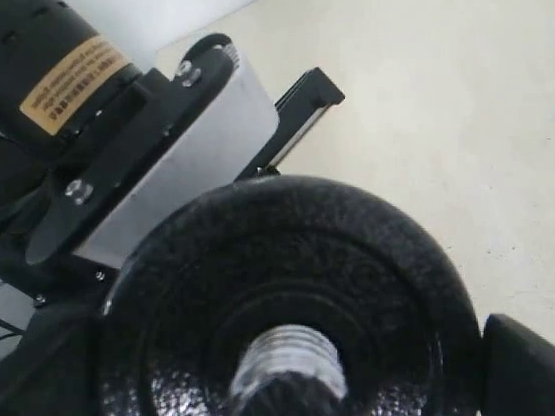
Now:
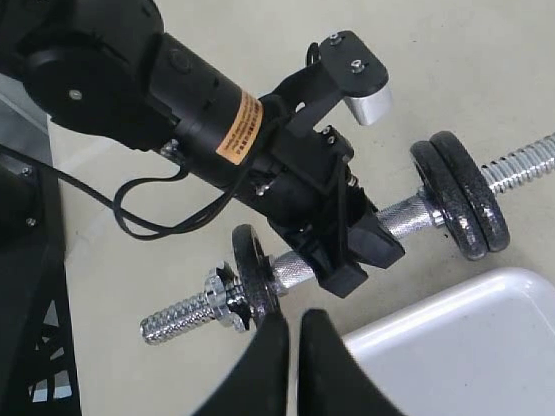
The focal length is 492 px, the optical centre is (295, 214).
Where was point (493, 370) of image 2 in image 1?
out of view
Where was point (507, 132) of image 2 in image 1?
out of view
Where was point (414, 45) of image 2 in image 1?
[536, 143]
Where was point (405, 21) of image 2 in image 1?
[527, 115]
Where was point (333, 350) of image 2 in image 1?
on the gripper
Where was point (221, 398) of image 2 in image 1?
on the gripper
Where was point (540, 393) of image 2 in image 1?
out of view
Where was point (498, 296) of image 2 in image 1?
out of view
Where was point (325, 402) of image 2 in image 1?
on the gripper
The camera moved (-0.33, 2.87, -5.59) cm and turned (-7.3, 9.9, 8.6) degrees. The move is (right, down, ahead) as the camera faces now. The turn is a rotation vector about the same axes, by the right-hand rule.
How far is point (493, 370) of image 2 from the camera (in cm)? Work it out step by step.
In image 1: out of view, so can't triangulate
Estimated depth ≈ 34.5 cm
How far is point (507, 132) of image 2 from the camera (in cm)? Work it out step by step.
In image 1: out of view, so can't triangulate
Estimated depth ≈ 42.9 cm
